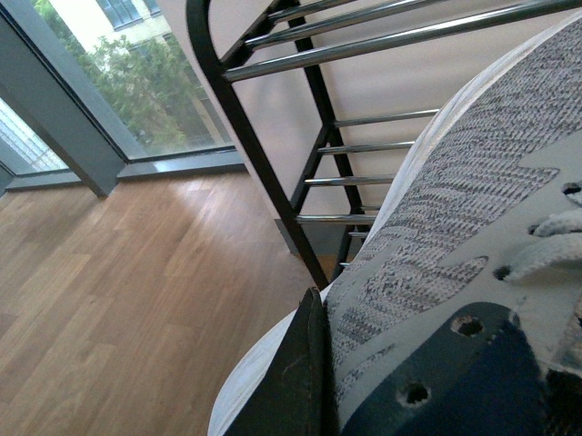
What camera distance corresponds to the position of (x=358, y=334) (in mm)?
81

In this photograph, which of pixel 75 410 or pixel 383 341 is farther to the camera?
pixel 75 410

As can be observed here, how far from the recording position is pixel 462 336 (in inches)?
2.54

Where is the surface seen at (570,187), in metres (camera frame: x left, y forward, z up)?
(-0.065, 0.083, 0.008)

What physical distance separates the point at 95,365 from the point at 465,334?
0.982 meters

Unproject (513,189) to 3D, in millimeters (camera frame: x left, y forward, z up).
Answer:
(-56, 91, 9)

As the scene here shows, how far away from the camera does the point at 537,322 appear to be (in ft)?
0.219

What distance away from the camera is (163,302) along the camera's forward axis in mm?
928

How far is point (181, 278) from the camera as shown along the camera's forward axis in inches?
38.34

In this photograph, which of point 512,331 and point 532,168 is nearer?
point 512,331

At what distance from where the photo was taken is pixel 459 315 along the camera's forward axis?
6.9 cm

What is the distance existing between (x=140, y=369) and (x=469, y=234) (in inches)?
34.10

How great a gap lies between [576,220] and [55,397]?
104.3 centimetres

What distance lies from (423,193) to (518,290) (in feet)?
0.151

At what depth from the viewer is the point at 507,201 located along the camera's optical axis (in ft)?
0.293

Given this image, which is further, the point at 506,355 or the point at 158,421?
the point at 158,421

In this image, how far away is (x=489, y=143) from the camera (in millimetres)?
109

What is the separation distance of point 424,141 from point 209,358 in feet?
2.352

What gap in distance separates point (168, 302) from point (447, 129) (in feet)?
2.954

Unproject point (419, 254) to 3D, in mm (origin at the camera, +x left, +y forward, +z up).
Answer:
(-33, 91, -8)

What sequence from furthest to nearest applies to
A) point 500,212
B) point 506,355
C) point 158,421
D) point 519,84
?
point 158,421 > point 519,84 > point 500,212 > point 506,355

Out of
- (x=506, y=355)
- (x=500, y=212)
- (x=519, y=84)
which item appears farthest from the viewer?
(x=519, y=84)

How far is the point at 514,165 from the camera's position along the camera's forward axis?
9.7cm
